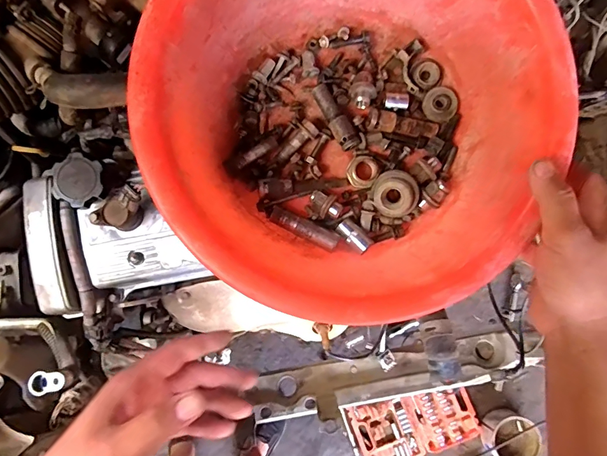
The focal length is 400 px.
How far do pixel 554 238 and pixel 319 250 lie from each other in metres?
0.219

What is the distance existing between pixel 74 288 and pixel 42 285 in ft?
0.110

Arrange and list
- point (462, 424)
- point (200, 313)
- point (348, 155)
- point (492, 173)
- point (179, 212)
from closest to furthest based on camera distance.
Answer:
1. point (179, 212)
2. point (492, 173)
3. point (348, 155)
4. point (200, 313)
5. point (462, 424)

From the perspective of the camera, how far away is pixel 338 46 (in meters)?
0.441

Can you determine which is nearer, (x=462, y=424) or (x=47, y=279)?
(x=47, y=279)

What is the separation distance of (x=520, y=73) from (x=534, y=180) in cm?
12.1

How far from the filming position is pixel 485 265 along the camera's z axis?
1.093ft

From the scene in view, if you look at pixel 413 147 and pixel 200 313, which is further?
pixel 200 313

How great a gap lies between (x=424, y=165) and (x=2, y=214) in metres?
0.613

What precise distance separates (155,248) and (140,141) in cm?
20.5

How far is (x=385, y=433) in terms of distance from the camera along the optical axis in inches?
51.79

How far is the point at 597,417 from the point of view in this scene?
0.275 m

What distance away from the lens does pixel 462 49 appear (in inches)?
16.47

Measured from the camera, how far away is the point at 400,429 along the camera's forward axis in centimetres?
131.0

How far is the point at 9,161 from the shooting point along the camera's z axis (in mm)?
578

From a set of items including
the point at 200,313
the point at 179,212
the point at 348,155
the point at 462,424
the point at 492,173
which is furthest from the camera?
the point at 462,424

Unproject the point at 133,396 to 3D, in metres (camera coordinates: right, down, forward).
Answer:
(-0.132, 0.131, 0.309)

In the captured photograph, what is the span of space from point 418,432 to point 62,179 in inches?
50.91

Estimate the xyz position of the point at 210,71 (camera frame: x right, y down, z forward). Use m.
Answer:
(-0.095, -0.160, 0.406)

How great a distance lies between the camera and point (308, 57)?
17.07 inches

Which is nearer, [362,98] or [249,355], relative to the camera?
[362,98]

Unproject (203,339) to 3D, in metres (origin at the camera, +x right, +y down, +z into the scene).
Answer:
(-0.089, 0.100, 0.355)

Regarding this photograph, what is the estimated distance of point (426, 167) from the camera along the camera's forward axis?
422 millimetres
